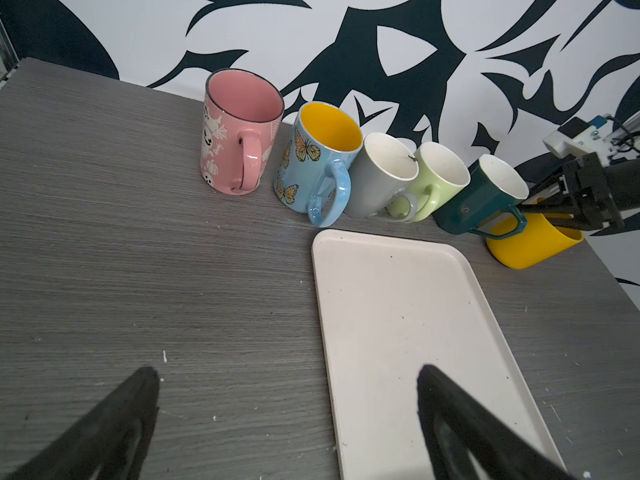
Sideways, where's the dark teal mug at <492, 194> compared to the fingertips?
right 0.303 m
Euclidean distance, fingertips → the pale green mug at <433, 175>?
roughly 0.353 m
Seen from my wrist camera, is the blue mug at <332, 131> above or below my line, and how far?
up 0.038 m
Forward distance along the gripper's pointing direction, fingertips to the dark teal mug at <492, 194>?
roughly 0.306 m
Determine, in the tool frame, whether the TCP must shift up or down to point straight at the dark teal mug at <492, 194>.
down
